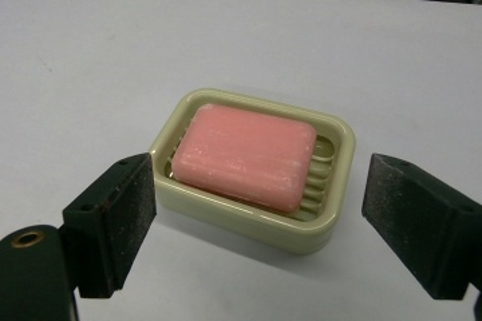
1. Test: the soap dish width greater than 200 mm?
No.
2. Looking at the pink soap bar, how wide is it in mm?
74
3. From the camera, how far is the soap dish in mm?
152
